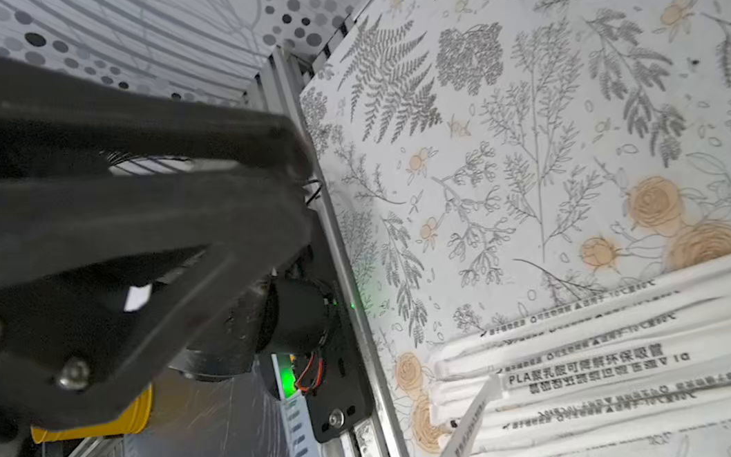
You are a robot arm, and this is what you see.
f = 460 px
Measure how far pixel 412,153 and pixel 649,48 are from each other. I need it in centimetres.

18.2 cm

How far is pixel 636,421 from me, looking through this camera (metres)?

0.233 m

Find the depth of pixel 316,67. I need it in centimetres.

54.7 cm

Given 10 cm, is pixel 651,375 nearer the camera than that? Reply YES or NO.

NO

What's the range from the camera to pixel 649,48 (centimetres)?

27.5 cm

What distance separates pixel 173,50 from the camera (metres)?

0.557 m

